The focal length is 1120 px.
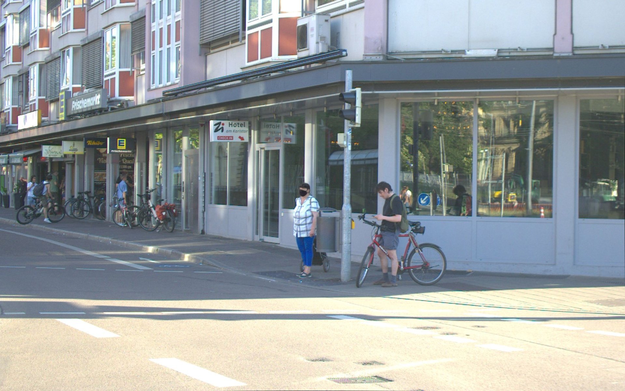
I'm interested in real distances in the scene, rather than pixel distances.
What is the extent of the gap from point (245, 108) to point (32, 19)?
31.7 meters

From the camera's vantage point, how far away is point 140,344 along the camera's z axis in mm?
10464

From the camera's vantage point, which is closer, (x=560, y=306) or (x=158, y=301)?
(x=158, y=301)

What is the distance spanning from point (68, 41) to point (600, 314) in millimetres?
36201

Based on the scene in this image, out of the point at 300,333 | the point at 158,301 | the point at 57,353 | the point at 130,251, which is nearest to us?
the point at 57,353

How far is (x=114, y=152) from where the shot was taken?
43.9 meters

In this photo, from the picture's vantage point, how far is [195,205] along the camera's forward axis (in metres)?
31.2

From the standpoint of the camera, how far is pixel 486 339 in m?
11.5

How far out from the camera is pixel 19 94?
55523mm

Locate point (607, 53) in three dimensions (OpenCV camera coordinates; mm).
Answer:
(4930, -2270, 18506)

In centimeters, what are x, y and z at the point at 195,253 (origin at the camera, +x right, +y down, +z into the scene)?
(-239, 128, 2321)

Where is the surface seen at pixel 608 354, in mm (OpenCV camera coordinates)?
(2846, 1543, 10642)

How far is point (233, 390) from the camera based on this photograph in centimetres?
827

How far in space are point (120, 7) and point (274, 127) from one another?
487 inches

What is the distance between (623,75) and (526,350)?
8783mm

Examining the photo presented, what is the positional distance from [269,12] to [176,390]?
17.5 meters

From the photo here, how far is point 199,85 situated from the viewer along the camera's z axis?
27.4m

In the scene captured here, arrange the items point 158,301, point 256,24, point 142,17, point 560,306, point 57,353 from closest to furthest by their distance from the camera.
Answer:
point 57,353
point 158,301
point 560,306
point 256,24
point 142,17

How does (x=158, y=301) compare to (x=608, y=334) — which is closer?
(x=608, y=334)

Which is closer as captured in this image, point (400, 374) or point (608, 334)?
point (400, 374)

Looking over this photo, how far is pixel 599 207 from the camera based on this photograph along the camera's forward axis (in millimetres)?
23857

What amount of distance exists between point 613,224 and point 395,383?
37.8ft

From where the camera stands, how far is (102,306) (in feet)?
44.3
